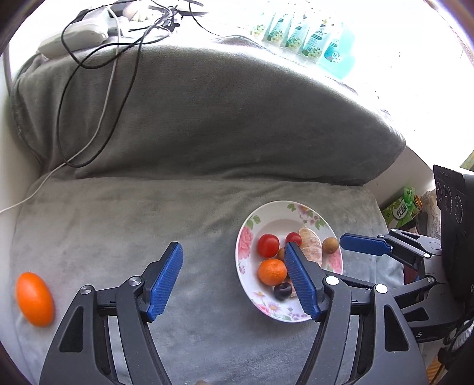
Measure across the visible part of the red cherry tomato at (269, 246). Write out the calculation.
Physical span ~ 3.0 cm
Opposite edges: (257, 246), (279, 246)
Span in the image = 279 - 257 = 22 px
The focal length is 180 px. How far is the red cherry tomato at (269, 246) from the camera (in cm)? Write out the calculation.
Distance from the camera = focal length * physical span / span in the image = 180 * 3.0 / 22 = 24.5 cm
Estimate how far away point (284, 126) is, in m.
0.25
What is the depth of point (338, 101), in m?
0.21
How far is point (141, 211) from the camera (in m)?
0.23
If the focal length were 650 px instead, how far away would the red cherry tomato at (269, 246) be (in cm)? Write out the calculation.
Distance from the camera = focal length * physical span / span in the image = 650 * 3.0 / 22 = 88.6 cm
